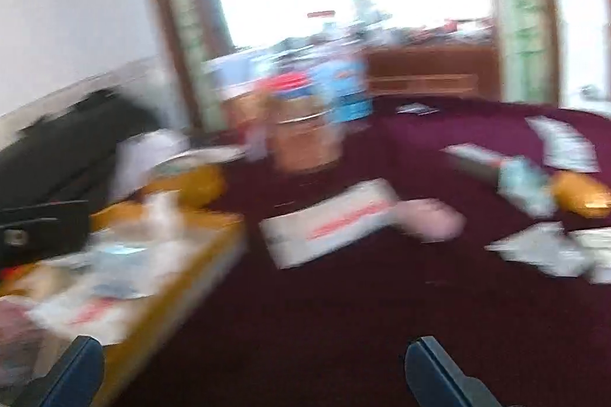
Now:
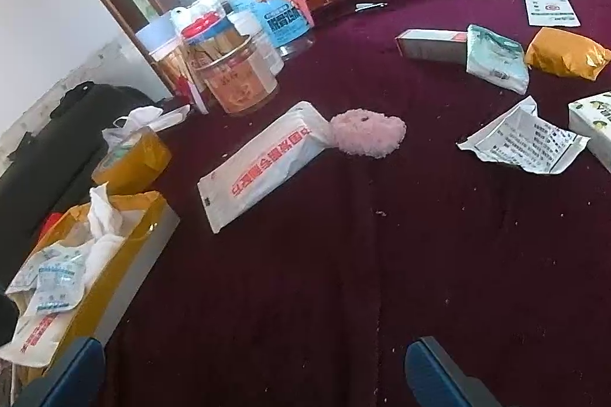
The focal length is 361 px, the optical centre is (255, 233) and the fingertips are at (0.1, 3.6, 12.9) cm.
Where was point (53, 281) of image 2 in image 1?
[116, 266]
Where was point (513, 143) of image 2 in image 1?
[531, 251]
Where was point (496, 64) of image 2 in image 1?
[523, 192]
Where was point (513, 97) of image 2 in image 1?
[533, 219]
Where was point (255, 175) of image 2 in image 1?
[333, 228]
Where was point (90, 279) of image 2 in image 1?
[164, 275]
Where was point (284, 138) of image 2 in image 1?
[364, 206]
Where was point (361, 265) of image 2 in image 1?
[418, 317]
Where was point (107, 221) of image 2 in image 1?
[179, 227]
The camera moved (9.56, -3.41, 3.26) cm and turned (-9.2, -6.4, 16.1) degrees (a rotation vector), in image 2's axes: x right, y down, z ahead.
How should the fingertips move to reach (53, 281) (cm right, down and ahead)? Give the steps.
Match in image 1: (116, 266)
Lens distortion: too large to triangulate
Estimated depth ≈ 27.3 cm
Right of the camera ≈ -17.3 cm
Down from the camera ≈ 4.2 cm
Offset = (right, down, depth) - fingertips = (-17.3, 4.2, 27.3) - (0.1, 3.6, 12.9) = (-17.4, 0.6, 14.4) cm
Between the fingers? no
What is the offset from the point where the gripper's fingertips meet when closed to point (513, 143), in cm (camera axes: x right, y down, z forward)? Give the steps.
Match in image 1: (531, 251)
Lens distortion: too large to triangulate
Estimated depth ≈ 17.0 cm
Right of the camera ≈ 15.4 cm
Down from the camera ≈ -5.4 cm
Offset = (right, down, depth) - fingertips = (15.4, -5.4, 17.0) - (0.1, 3.6, 12.9) = (15.3, -9.0, 4.1) cm
Between the fingers? no
